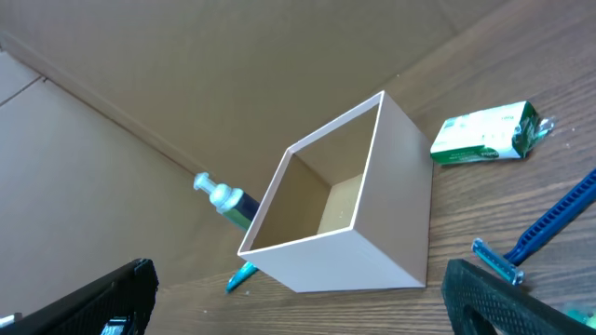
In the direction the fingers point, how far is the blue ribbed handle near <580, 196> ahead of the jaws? 11.9 cm.
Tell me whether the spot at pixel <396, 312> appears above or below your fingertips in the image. Below.
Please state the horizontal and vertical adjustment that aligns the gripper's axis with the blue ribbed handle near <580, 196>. Right by 20.7 cm, down by 4.0 cm.
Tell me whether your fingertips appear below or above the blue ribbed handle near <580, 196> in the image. Below.
